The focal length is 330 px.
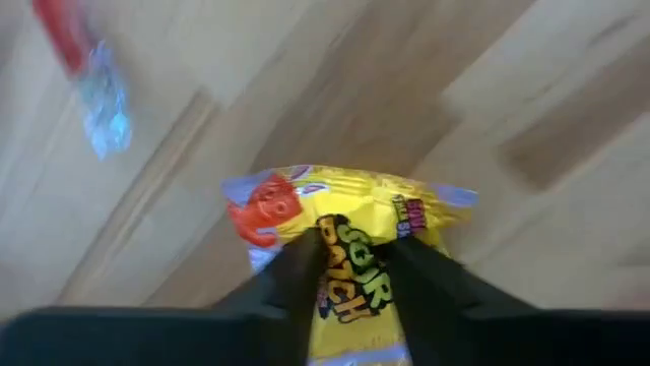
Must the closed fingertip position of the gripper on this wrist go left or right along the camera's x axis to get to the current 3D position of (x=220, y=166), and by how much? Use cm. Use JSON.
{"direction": "left", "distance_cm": 4.6}

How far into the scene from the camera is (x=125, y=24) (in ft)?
0.317

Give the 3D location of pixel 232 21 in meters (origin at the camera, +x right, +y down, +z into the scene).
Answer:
(-0.027, -0.047, 0.093)

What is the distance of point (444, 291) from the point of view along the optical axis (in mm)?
66

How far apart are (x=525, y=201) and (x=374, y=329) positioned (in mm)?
63

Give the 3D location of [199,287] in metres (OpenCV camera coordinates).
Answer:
(-0.050, 0.040, 0.129)

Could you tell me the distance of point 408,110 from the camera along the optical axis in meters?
0.095

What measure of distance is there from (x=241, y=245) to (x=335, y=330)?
0.146ft

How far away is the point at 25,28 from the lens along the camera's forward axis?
0.101 meters

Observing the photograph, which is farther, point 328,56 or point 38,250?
point 38,250

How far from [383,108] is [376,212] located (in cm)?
3.1

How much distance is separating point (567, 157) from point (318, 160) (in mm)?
73

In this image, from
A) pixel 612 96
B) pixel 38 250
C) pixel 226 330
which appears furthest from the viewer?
pixel 38 250

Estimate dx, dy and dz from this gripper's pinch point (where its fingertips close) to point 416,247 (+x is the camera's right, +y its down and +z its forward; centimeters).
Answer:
(1.4, -0.2, -2.1)

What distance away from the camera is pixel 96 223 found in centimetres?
12.3

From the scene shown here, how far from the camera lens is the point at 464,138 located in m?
0.096

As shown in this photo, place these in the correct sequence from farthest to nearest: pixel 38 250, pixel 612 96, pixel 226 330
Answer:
1. pixel 38 250
2. pixel 612 96
3. pixel 226 330

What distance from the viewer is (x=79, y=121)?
110mm

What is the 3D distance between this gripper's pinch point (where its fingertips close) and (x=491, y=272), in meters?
0.046

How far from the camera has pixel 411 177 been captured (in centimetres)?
10.2

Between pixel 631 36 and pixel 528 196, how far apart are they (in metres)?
0.047

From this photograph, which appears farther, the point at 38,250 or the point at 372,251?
the point at 38,250

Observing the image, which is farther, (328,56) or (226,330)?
(328,56)

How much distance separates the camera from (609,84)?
0.086m

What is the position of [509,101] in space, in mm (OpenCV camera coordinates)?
(51, -24, 91)

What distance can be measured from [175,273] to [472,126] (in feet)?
0.390

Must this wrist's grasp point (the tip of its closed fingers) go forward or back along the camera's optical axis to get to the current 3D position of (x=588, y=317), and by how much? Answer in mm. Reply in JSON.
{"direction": "back", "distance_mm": 74}
